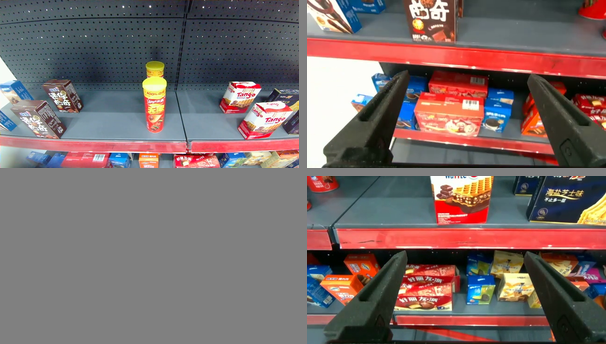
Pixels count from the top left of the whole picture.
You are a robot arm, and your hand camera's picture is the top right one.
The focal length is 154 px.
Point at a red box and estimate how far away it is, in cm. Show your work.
Position in the image: (449, 114)
Edges: (413, 111), (483, 117)
Size in the image = sqrt((483 - 413)^2 + (117 - 111)^2) = 70 px
Physical size: about 22.9 cm
Distance from the camera = focal length * physical size / size in the image = 154 * 22.9 / 70 = 50.4 cm
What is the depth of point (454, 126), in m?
0.549
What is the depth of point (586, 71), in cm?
28.0
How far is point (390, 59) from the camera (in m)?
0.325
